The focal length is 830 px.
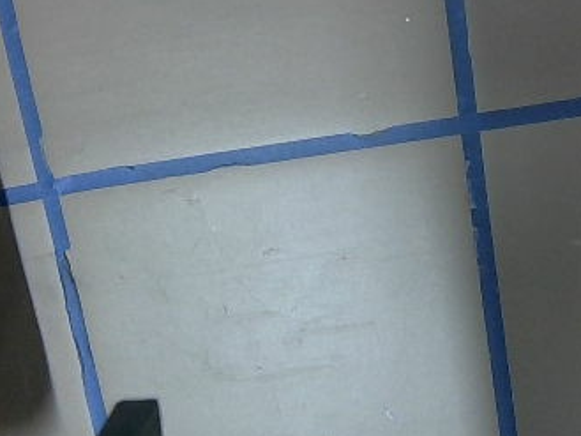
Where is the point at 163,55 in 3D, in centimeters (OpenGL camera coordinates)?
(-6.8, 8.7, -44.8)

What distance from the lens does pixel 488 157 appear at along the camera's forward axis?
43.3 cm

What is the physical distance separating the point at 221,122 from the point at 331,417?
180 millimetres

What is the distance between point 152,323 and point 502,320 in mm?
198

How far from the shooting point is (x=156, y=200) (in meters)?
0.47

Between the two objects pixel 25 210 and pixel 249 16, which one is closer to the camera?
pixel 249 16

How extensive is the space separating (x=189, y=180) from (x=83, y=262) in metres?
0.08

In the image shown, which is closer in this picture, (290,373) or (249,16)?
(249,16)

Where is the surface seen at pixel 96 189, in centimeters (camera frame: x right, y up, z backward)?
(-10.8, 1.6, -47.0)

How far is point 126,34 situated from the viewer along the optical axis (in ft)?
1.47

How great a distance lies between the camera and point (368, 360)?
467 millimetres

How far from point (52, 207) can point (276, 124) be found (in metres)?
0.14

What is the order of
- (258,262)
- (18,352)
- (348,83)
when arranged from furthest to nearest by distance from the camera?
(18,352) > (258,262) > (348,83)

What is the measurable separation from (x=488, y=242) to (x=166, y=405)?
0.21 m

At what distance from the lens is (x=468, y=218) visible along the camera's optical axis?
442mm

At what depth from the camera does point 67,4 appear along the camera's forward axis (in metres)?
0.45

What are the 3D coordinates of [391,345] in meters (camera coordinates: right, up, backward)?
(0.057, -0.072, -0.463)

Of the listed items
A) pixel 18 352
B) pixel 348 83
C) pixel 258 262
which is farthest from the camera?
pixel 18 352

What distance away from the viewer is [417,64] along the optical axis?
1.407 feet

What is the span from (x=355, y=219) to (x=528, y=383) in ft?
0.44

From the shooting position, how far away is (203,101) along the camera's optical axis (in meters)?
0.45

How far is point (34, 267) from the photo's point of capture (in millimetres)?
485

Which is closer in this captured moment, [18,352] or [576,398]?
[576,398]
